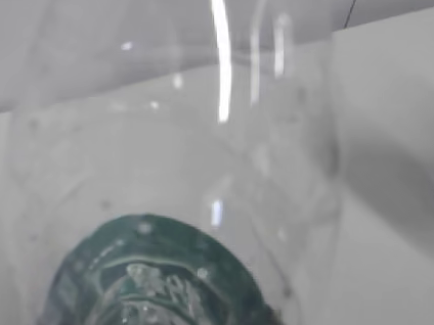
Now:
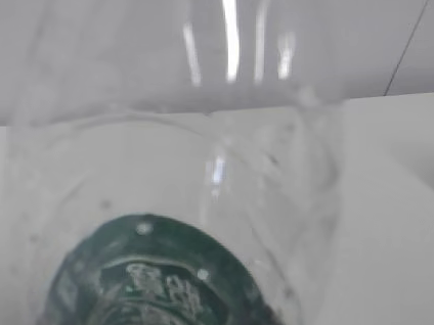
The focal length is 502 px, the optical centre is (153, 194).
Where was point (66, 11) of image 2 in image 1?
[13, 11]
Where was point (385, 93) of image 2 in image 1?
[345, 25]
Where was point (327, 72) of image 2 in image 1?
[283, 13]
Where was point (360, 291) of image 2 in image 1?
[277, 253]
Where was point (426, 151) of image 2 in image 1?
[371, 93]
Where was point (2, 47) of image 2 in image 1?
out of view
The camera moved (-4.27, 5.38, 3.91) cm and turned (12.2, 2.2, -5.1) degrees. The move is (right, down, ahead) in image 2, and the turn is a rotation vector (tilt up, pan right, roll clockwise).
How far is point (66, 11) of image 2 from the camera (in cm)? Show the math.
In image 1: (13, 11)
Lens distortion: small
Corrected for the turn = (13, 11) rotated by (-12.2, -2.2, 5.1) degrees = (12, 112)
Disparity in y = 112 - 11 = 101 px
Pixels from centre = 112 - 194 = -82 px
Depth = (focal length * move down - pixels from centre * move ahead) / disparity = (502 * 5.38 - (-82) * 3.91) / 101 = (2700.76 - (-320.62)) / 101 = 3021.38 / 101 = 29.9 cm
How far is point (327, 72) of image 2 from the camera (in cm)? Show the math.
In image 1: (283, 13)
Lens distortion: small
Corrected for the turn = (283, 13) rotated by (-12.2, -2.2, 5.1) degrees = (267, 138)
Disparity in y = 138 - 72 = 66 px
Pixels from centre = 138 - 194 = -56 px
Depth = (focal length * move down - pixels from centre * move ahead) / disparity = (502 * 5.38 - (-56) * 3.91) / 66 = (2700.76 - (-218.96)) / 66 = 2919.72 / 66 = 44.2 cm
